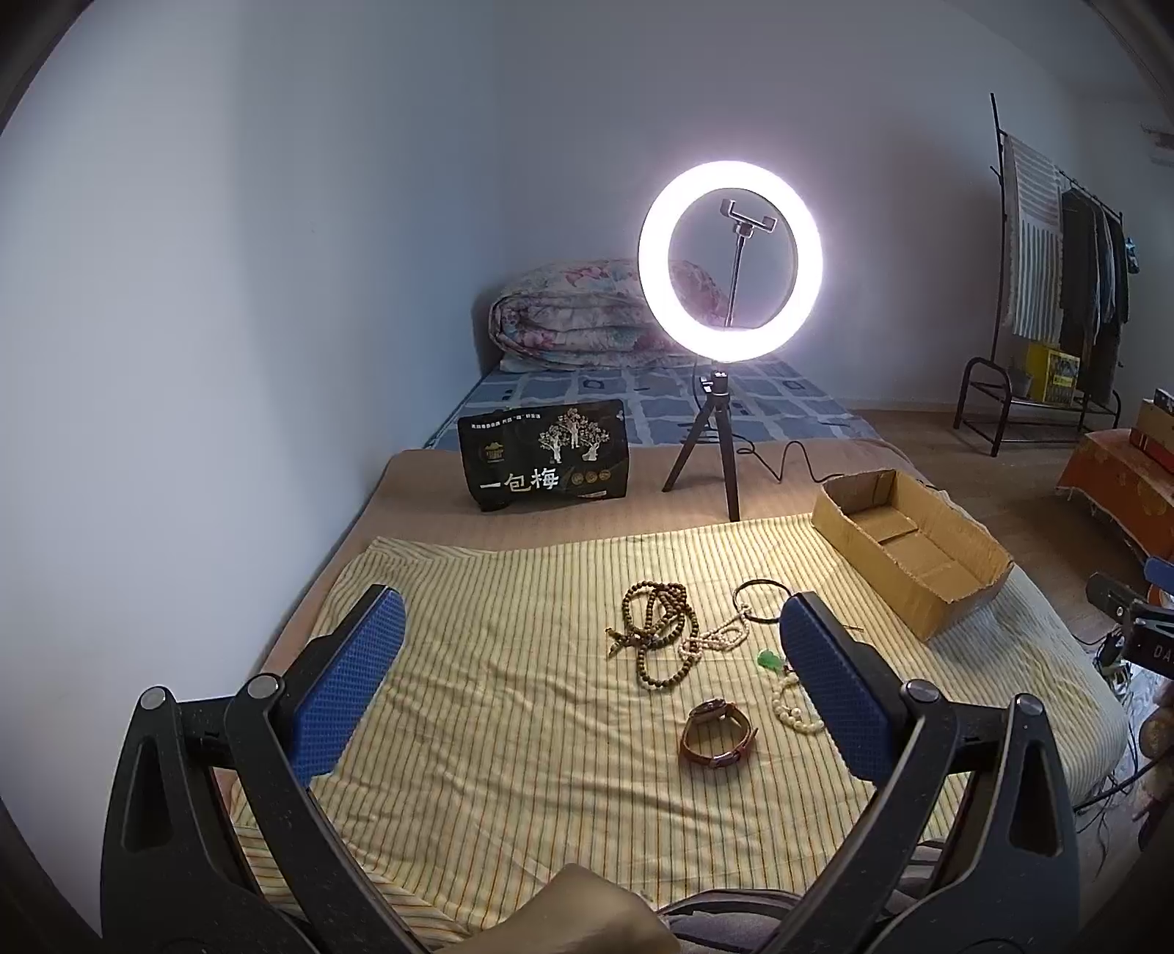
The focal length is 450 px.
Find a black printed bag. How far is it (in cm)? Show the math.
Pixel: (544, 454)
Opposite edges: (462, 464), (628, 446)
Apparent span = √((628 − 462)² + (464 − 446)²) = 167 px
True span ≈ 23.8 cm
Distance from the camera = focal length × true span / apparent span = 450 × 23.8 / 167 = 64.1 cm
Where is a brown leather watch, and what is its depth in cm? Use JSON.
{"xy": [717, 734], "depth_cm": 32.0}
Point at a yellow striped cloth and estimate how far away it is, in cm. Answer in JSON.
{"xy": [514, 660], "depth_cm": 40.5}
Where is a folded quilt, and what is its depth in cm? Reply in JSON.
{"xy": [572, 315], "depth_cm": 131.1}
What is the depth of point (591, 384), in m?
1.234
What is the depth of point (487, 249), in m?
1.419
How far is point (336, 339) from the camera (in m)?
0.582
